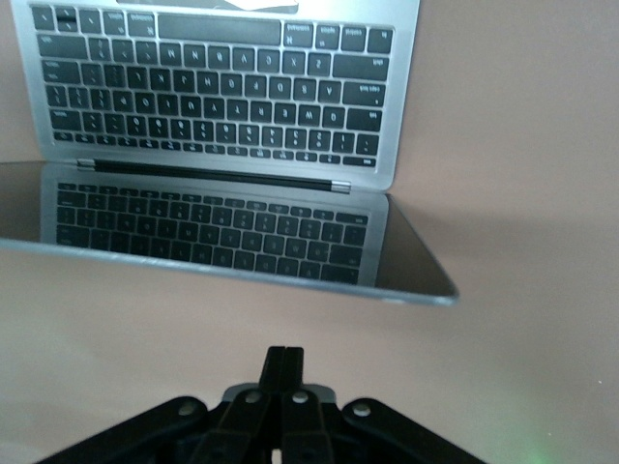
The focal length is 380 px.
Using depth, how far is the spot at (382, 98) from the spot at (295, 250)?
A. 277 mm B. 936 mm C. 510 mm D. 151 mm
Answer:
D
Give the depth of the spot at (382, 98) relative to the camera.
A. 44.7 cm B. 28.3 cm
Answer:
B
